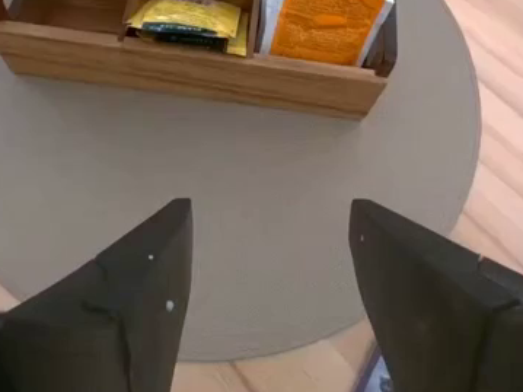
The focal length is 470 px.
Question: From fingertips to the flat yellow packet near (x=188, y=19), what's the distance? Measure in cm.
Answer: about 20.4 cm

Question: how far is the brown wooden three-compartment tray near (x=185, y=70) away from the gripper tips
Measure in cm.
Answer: about 19.5 cm

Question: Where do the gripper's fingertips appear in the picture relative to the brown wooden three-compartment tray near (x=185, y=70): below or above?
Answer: below

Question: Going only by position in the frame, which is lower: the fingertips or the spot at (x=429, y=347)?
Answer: the spot at (x=429, y=347)

